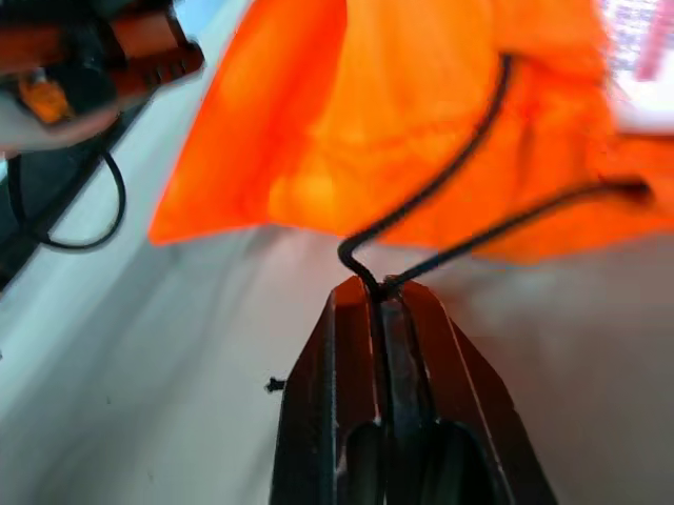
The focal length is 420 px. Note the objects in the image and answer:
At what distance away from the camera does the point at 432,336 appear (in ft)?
0.23

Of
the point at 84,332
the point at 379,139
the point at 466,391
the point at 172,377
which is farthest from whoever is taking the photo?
the point at 84,332

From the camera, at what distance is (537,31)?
0.253 feet

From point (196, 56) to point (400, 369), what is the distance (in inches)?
4.37

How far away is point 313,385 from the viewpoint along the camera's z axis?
0.06 metres

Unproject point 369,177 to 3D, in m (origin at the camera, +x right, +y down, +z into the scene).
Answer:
(0.009, -0.021, 0.114)

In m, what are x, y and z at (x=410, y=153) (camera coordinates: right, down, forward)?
(0.019, -0.026, 0.105)

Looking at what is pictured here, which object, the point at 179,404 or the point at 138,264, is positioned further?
the point at 138,264

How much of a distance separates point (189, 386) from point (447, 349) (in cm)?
11.6

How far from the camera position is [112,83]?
0.338ft

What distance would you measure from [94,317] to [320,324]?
0.730 feet

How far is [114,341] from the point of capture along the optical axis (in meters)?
0.21

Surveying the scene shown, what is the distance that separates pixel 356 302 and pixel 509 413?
3.0 cm

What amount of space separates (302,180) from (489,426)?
0.334 ft

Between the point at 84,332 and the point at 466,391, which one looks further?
the point at 84,332

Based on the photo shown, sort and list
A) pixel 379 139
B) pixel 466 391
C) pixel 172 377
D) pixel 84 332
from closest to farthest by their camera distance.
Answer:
pixel 466 391, pixel 379 139, pixel 172 377, pixel 84 332

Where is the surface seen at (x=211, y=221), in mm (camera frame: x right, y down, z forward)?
(-46, -12, 153)

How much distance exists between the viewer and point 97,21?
0.10 meters

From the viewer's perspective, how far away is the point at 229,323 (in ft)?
0.52

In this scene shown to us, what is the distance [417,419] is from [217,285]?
0.440 ft

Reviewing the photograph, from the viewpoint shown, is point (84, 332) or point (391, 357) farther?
point (84, 332)

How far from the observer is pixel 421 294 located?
0.08 meters

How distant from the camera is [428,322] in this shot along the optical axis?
7.2 centimetres
